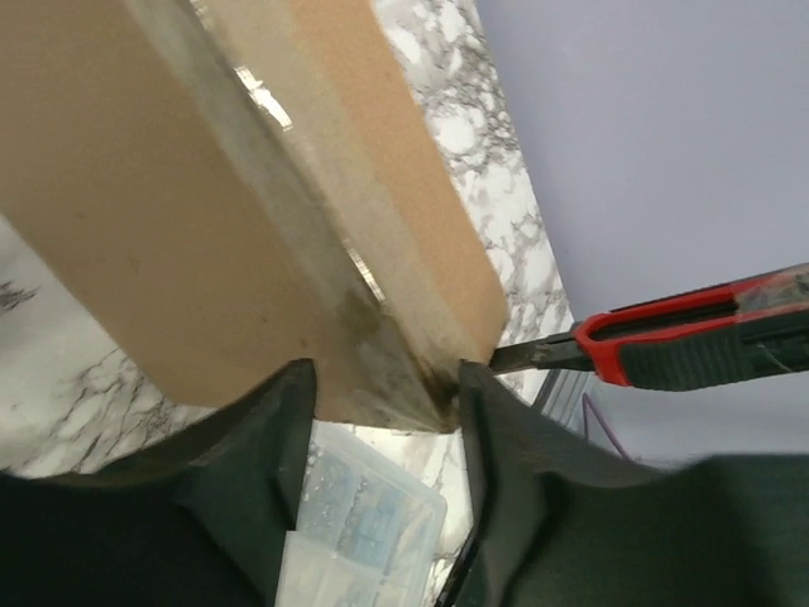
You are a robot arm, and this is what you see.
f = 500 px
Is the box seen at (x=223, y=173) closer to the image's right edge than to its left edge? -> no
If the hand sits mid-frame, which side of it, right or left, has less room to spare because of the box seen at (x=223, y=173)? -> left
